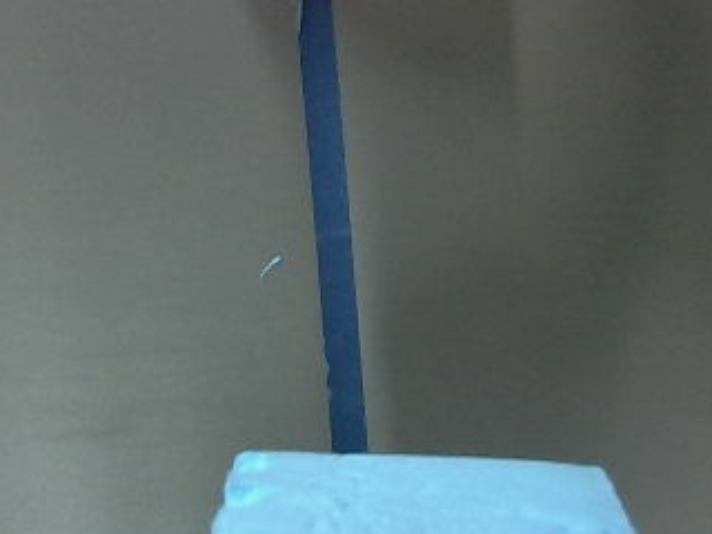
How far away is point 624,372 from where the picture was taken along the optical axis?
0.923ft

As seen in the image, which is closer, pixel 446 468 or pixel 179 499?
pixel 446 468

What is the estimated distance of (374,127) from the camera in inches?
11.00

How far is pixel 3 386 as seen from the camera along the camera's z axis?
0.28 meters

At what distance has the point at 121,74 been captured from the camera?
11.00 inches

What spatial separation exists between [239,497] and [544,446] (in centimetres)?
15.5

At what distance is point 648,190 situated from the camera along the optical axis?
0.917 feet

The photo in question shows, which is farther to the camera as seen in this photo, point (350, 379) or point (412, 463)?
point (350, 379)

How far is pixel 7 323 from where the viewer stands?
0.28 meters

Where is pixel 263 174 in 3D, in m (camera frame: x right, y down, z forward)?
(-0.025, -0.025, 0.280)

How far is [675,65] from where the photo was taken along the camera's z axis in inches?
10.95

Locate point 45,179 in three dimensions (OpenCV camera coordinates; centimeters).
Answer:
(-8.5, -2.4, 28.1)

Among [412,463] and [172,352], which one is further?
[172,352]

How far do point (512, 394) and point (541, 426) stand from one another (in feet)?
0.04

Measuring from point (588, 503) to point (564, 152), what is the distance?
15.1 cm

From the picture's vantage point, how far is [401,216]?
0.28 m

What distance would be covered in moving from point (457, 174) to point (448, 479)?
0.14m

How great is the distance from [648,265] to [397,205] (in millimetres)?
70

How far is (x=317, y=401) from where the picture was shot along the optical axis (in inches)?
11.12

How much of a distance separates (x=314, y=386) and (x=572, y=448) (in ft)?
0.24

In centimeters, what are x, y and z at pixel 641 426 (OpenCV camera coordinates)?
(7.8, 4.3, 28.2)
